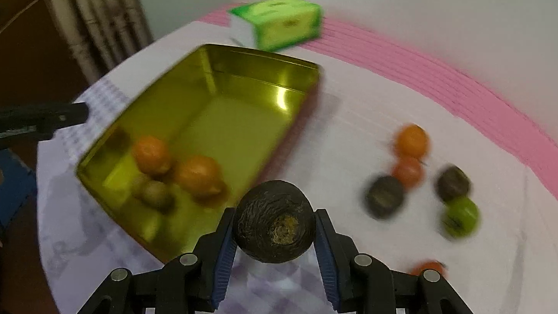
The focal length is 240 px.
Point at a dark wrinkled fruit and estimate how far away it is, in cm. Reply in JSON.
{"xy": [274, 223], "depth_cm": 10.1}
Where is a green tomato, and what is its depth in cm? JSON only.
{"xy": [460, 216], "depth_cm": 15.0}
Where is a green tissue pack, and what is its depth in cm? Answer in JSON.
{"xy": [278, 23], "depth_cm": 32.0}
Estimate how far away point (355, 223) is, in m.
0.187
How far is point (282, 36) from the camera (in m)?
0.342
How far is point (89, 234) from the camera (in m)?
0.187
